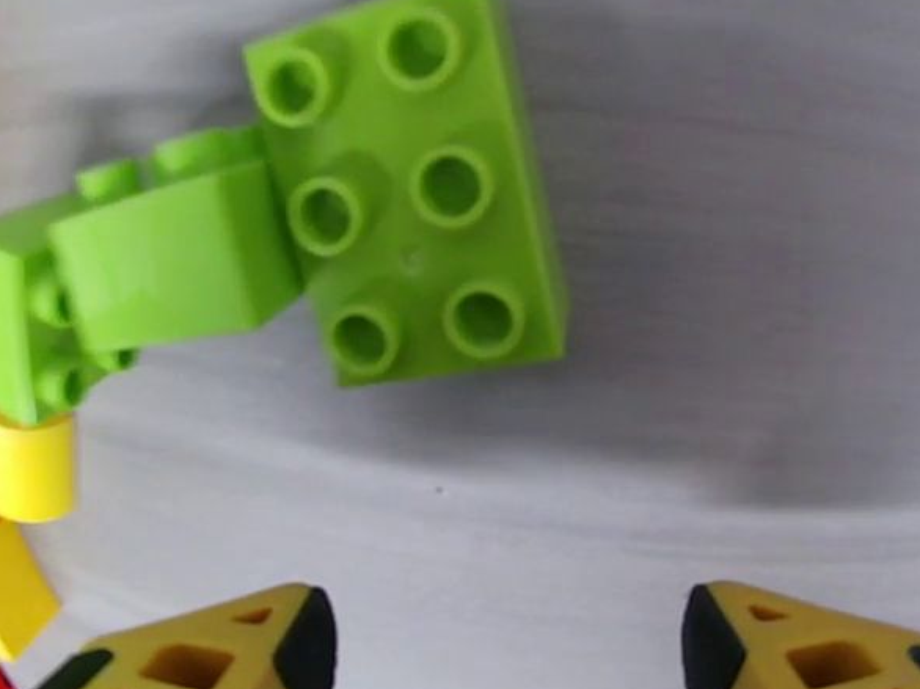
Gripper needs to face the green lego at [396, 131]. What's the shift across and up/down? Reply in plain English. Centering the claw on the green lego at [396, 131] means moving it 1.6 centimetres left and 6.8 centimetres up.
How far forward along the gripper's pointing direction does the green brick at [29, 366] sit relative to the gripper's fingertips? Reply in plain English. The approach-axis offset between the TCP and the green brick at [29, 366] is 0.8 centimetres.
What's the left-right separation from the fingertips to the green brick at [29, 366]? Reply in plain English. The arm's lateral step to align the jaws with the green brick at [29, 366] is 7.9 centimetres left.
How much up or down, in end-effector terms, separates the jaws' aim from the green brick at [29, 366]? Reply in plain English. To bring the jaws onto the green brick at [29, 366] vertically in the wrist view, the gripper should travel 3.8 centimetres up.
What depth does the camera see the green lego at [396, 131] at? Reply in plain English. From the look of it, the green lego at [396, 131] is 7.3 centimetres from the camera.
